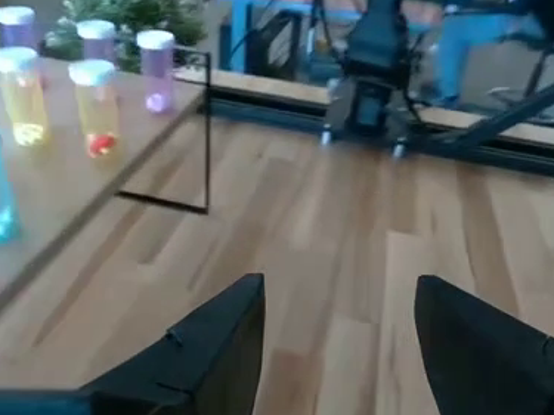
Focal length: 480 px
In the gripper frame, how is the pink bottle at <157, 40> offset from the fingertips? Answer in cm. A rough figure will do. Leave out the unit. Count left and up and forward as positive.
+12, +6, +28
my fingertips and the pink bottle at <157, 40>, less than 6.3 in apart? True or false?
false
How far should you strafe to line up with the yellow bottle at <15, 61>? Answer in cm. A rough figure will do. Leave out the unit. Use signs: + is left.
+19
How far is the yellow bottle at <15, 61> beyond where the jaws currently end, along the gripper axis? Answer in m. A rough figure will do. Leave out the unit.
0.22
